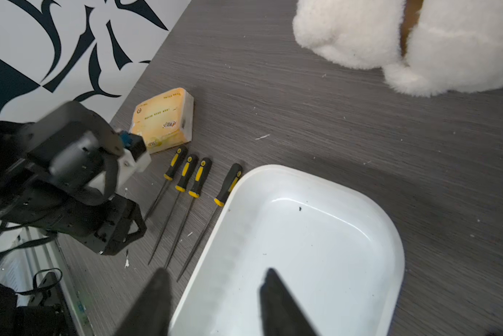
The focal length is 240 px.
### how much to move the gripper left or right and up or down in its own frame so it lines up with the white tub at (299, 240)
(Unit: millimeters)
89 mm right, then 136 mm down.

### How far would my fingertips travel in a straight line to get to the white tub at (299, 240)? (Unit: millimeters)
217 mm.

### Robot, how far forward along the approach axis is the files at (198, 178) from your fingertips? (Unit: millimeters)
262 mm.

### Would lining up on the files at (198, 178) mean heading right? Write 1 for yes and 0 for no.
0

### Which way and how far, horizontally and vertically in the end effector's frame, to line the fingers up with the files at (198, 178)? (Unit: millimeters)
37 mm left, then 139 mm down.

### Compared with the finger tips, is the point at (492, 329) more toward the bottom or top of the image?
Bottom.

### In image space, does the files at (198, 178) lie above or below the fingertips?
Above.

